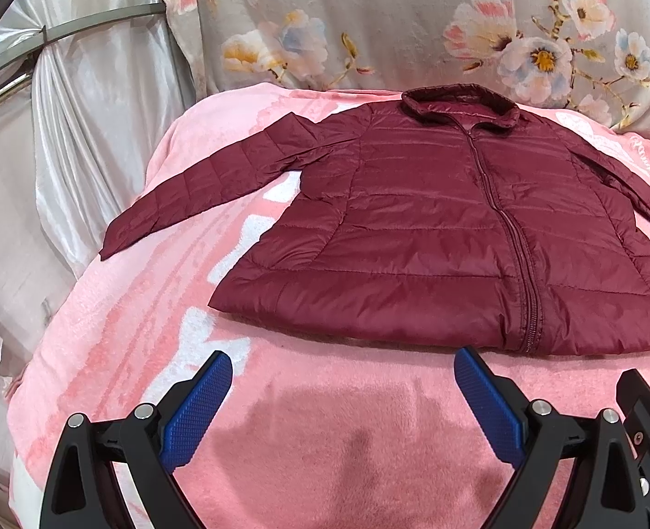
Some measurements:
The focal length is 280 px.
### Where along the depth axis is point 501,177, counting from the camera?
29.8 cm

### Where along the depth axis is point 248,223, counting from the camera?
34.6 cm

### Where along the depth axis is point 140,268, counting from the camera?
33.3 cm

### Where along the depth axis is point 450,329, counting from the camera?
17.3 cm

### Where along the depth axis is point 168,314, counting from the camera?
26.1 cm

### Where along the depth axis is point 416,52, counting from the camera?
47.6 cm

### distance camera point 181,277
29.9 cm

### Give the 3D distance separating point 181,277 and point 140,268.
9.7 cm

